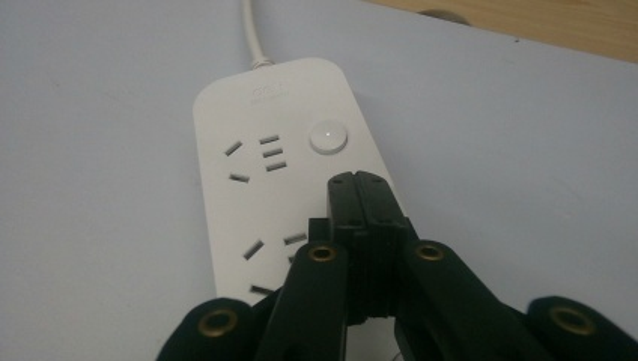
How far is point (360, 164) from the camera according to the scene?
0.12 metres

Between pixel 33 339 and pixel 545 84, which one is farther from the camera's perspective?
pixel 545 84

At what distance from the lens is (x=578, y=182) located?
0.475ft

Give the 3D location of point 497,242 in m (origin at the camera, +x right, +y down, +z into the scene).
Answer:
(0.074, 0.026, 0.134)

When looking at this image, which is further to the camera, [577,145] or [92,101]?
[92,101]

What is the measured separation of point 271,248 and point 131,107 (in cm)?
13.0

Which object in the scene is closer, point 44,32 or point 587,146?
point 587,146

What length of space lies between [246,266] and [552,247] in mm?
122

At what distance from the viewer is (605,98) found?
16.6 centimetres

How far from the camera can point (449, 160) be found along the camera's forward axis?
0.15 meters

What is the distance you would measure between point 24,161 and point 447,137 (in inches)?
8.41

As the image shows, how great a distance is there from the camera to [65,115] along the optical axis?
0.18 meters

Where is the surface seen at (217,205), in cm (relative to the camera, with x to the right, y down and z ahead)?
(-3.5, 0.9, 11.5)

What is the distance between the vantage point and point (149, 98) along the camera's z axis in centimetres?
18.2

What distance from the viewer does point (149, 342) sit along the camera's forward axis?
0.12 meters

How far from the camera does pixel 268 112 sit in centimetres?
13.3

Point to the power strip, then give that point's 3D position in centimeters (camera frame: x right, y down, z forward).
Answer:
(264, 173), at (-2.0, -0.2, 12.0)

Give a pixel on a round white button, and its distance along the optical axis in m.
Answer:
[328,137], 0.124 m

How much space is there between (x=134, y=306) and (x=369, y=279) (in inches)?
4.21
